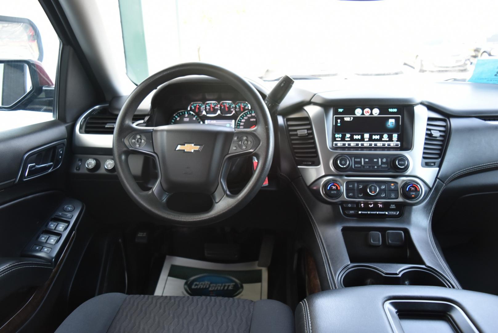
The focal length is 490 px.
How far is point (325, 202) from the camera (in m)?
1.272
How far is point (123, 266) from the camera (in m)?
1.582
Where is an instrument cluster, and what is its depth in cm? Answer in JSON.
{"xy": [217, 114], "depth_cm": 137.7}
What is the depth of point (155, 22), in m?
1.787
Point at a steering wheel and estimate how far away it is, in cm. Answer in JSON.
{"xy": [193, 152], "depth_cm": 115.3}
